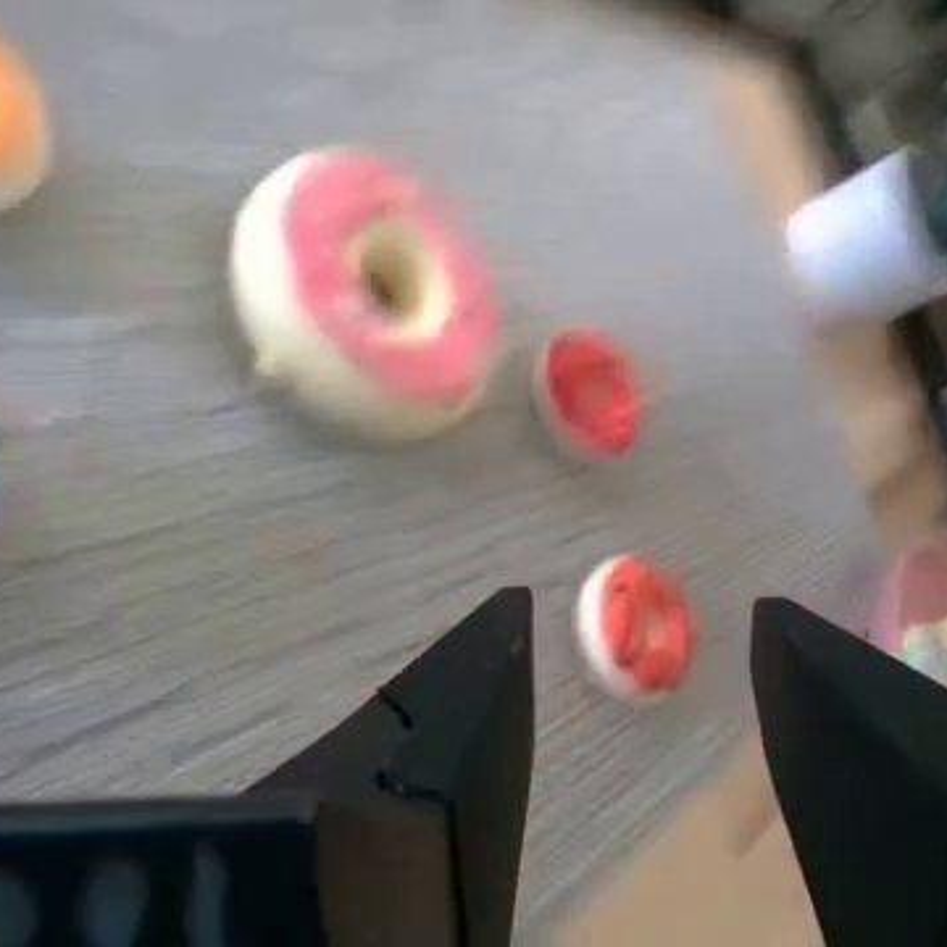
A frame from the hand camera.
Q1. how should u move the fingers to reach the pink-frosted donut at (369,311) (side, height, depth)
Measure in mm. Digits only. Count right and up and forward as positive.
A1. (-66, 21, 132)

